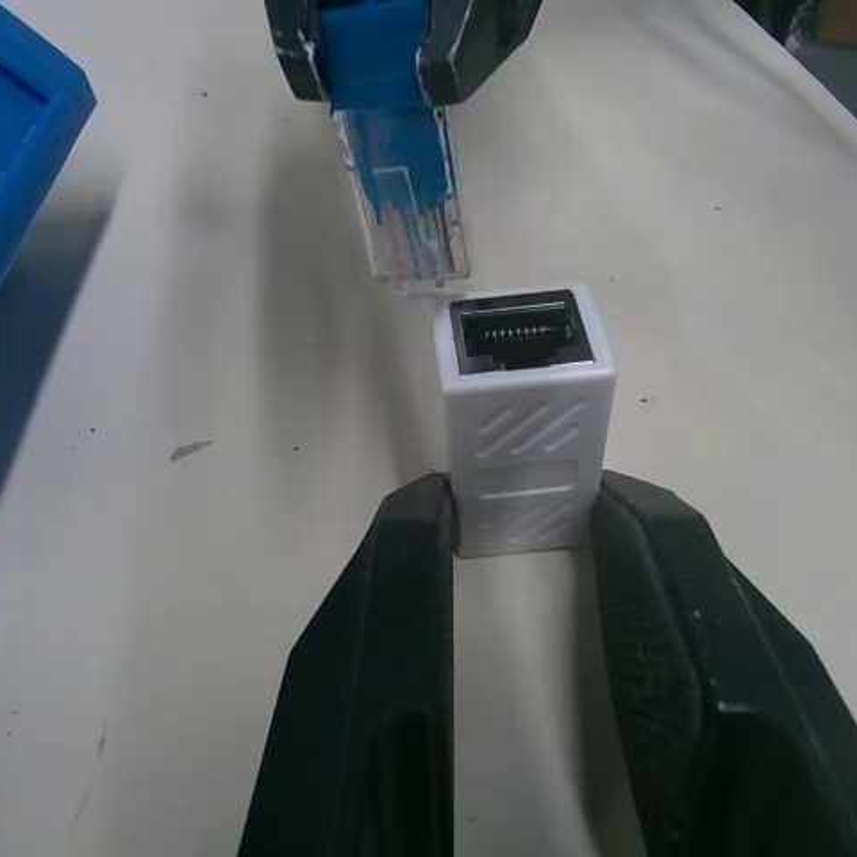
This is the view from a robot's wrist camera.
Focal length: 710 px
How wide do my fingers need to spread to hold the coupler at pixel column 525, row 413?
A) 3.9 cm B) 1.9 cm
B) 1.9 cm
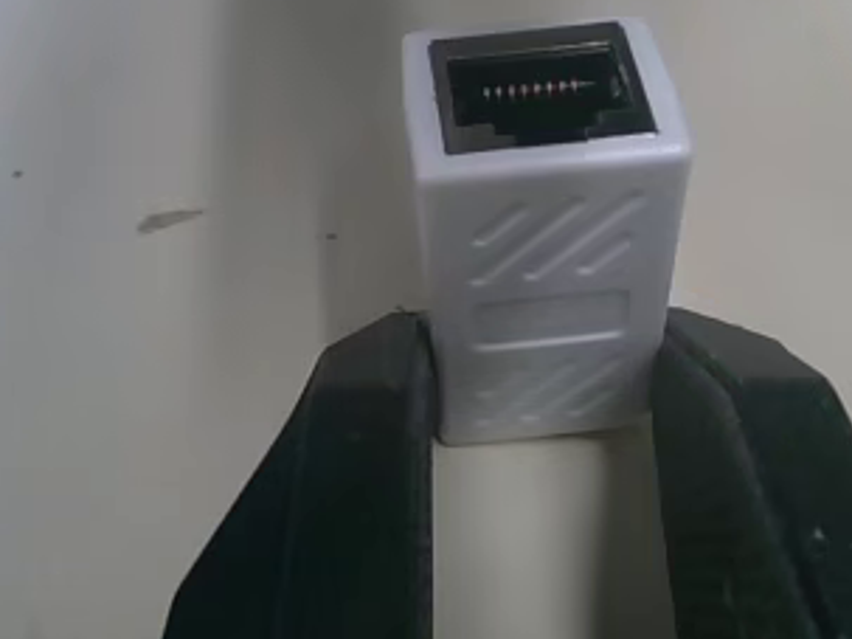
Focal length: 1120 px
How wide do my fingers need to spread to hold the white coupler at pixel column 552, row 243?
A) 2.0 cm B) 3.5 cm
A) 2.0 cm
